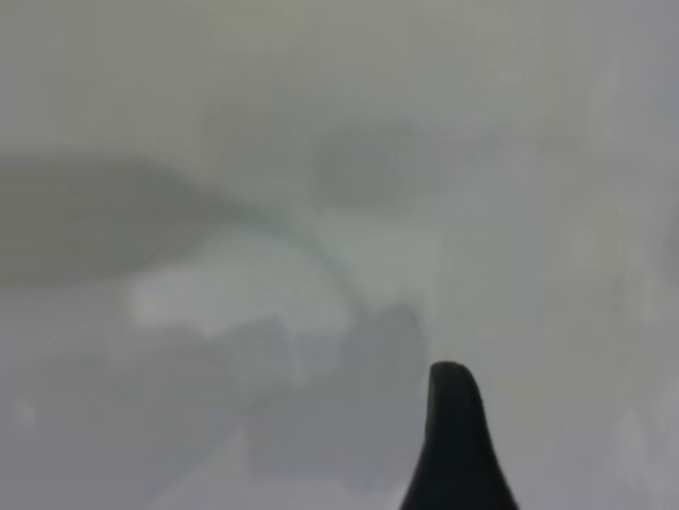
Say the depth of the point at (17, 136). In mm, please. Digits only. Answer: 149
How far into the scene is the point at (401, 279), counting from the camera (mm)? Digits only. Answer: 196
Which one is farther, camera-wise: the point at (325, 41) or the point at (23, 203)? Answer: point at (325, 41)
The point at (646, 256) — depth (mm)? Digits only. Answer: 243
